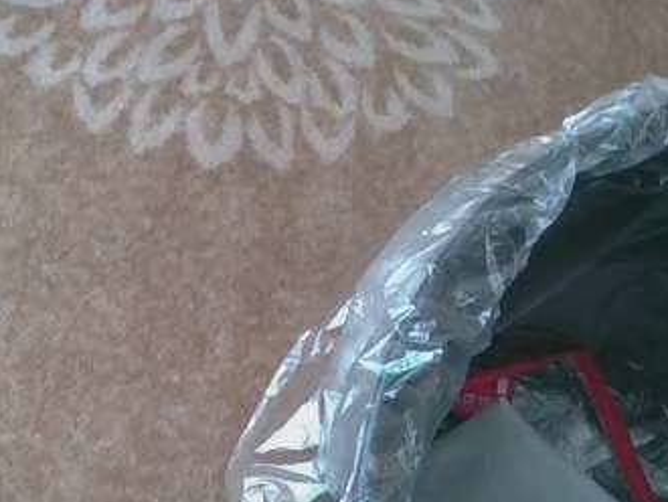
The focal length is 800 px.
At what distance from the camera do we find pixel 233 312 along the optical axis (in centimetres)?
51.5

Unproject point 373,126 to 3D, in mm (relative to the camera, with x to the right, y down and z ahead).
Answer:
(28, -90, 601)

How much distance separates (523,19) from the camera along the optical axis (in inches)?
26.48

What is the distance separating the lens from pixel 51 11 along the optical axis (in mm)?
600

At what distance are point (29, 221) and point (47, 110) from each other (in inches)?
3.50

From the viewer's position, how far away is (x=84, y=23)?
1.968ft

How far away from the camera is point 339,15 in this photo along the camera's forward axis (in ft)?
2.11

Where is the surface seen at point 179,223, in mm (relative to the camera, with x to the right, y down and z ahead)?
(-104, -18, 538)

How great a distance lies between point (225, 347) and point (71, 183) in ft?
0.51

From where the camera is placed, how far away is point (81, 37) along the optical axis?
0.59 metres

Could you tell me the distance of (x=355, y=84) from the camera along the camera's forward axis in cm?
61.5

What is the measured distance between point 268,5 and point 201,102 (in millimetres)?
107

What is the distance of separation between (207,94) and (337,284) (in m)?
0.17

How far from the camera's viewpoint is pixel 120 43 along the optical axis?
23.50 inches

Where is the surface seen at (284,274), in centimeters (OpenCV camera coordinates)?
(-3.3, 1.6, 53.3)

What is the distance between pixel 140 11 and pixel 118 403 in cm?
30.6

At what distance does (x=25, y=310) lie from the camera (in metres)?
0.49
